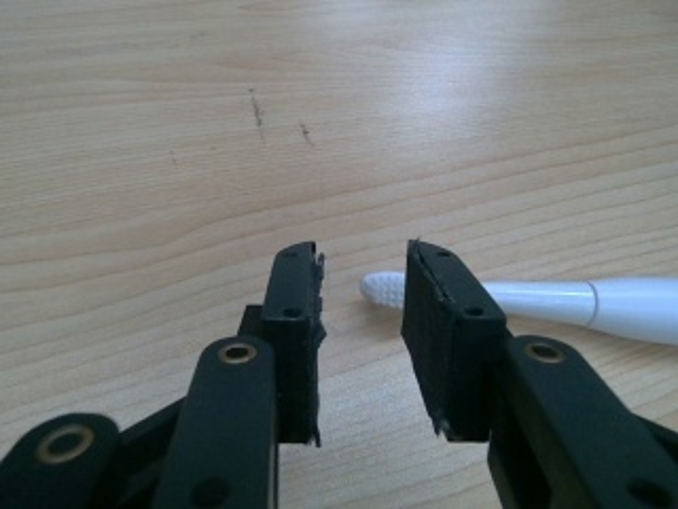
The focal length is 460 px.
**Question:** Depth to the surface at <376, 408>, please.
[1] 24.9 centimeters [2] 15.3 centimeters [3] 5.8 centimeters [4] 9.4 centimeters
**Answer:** 2

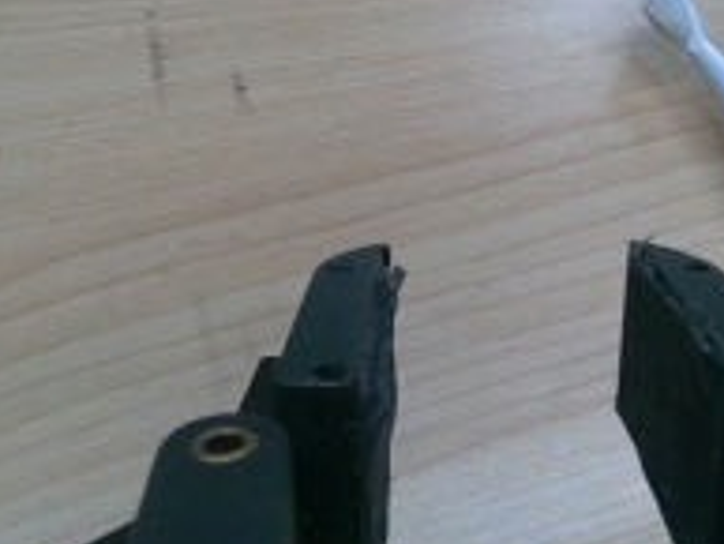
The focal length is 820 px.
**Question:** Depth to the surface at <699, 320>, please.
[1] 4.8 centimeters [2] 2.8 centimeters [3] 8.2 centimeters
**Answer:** 3

